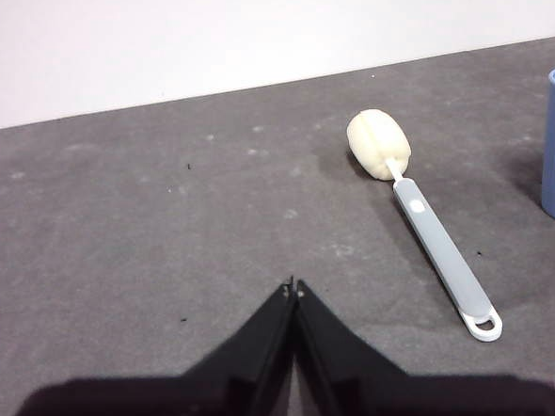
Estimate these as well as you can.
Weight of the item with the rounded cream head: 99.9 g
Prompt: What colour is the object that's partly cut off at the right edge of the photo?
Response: It is blue.

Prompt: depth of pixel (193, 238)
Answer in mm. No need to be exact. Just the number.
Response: 375

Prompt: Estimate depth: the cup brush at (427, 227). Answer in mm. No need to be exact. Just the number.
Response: 317

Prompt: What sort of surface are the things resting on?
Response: A dark grey, slightly marked flat surface

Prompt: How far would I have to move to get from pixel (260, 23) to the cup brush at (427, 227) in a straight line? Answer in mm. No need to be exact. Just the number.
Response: 506

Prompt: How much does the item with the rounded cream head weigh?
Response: 99.9 g

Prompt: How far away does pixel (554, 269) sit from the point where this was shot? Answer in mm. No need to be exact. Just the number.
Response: 290

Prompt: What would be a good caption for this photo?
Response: A long-handled brush with a pale, rounded head lies on a dark surface in front of a robot gripper.

